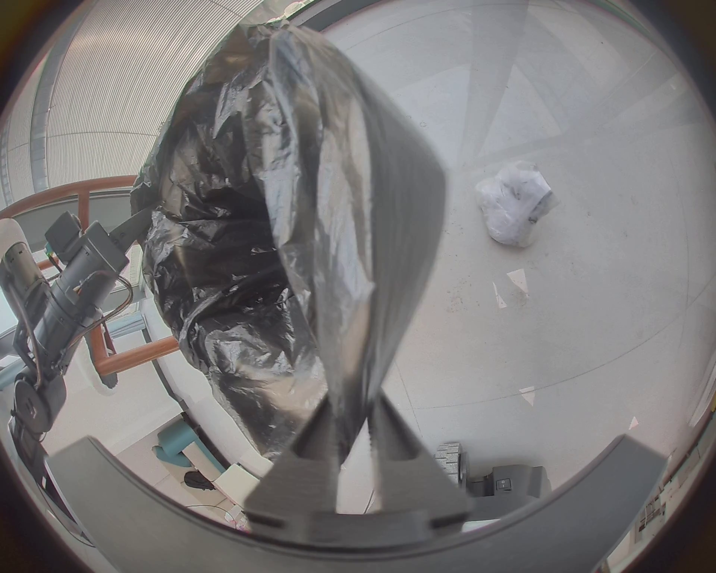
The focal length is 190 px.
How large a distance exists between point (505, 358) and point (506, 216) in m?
0.24

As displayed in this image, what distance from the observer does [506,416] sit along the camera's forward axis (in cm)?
29.4

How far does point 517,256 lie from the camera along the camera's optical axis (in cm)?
24.6

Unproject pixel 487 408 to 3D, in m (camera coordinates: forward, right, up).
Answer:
(0.310, 0.270, -0.248)

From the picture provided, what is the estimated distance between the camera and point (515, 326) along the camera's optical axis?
26.7cm

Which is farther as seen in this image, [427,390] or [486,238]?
[427,390]

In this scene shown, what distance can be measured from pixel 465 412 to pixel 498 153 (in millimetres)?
484

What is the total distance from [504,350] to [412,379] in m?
0.19

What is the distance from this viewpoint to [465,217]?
26.9 cm

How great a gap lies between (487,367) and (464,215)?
271 mm

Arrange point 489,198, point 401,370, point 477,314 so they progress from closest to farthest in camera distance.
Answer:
1. point 489,198
2. point 477,314
3. point 401,370

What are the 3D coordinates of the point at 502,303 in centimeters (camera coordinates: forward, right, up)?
(27.0, 23.9, -2.6)

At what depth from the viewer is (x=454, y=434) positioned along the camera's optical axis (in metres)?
0.35

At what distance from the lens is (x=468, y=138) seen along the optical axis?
0.23m

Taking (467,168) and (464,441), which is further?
(464,441)

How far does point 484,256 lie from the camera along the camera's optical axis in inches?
10.61

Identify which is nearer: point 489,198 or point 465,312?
point 489,198

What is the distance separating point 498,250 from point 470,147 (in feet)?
0.55

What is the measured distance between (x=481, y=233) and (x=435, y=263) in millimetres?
89

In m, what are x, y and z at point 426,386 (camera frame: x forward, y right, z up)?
(0.356, 0.142, -0.201)

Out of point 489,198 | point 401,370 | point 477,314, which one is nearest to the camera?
point 489,198

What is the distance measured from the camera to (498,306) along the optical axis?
274 mm

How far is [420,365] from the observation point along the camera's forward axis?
13.85 inches
